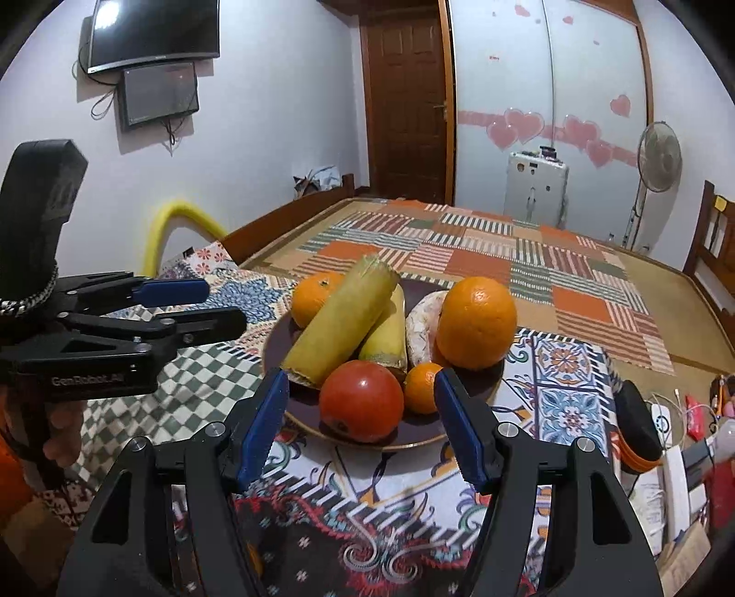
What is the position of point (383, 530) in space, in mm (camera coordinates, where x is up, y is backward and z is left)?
(-127, -123, -14)

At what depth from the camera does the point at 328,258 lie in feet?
2.727

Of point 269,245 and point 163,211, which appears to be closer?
point 269,245

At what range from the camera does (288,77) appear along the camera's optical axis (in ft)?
4.770

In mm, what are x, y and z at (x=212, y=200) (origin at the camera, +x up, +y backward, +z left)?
(552, -1294, 775)

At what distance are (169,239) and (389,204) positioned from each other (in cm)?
106.6

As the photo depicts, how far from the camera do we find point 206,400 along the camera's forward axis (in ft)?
0.676

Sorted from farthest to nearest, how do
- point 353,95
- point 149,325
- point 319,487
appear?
1. point 353,95
2. point 319,487
3. point 149,325

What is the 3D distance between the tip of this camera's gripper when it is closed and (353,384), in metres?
0.019

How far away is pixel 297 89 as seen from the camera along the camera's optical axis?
158.3cm

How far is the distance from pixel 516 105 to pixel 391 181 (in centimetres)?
152.6

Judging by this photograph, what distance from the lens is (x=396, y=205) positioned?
4.014 feet

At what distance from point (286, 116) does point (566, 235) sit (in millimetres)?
1809

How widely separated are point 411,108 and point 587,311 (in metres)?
2.411

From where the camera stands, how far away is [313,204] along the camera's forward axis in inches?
43.98

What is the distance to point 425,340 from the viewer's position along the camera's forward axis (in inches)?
8.36

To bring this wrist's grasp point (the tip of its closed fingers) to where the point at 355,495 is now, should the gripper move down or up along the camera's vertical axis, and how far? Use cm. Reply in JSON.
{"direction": "down", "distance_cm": 7.8}

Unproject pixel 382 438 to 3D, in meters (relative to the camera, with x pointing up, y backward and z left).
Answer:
(-0.079, -0.155, -0.014)

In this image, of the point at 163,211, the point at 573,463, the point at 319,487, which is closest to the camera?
the point at 573,463

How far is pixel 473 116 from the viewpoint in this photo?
4.978 feet

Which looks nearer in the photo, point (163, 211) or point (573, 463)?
point (573, 463)

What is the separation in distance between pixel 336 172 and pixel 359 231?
3.742 ft

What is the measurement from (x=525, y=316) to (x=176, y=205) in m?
1.419

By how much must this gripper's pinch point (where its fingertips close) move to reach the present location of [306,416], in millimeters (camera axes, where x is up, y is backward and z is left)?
(-36, -43, 35)

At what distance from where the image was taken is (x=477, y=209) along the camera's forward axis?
1881 millimetres

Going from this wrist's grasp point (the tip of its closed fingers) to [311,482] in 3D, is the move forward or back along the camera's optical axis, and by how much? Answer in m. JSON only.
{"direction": "forward", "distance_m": 0.022}

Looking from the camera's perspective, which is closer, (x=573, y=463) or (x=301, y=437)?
(x=573, y=463)
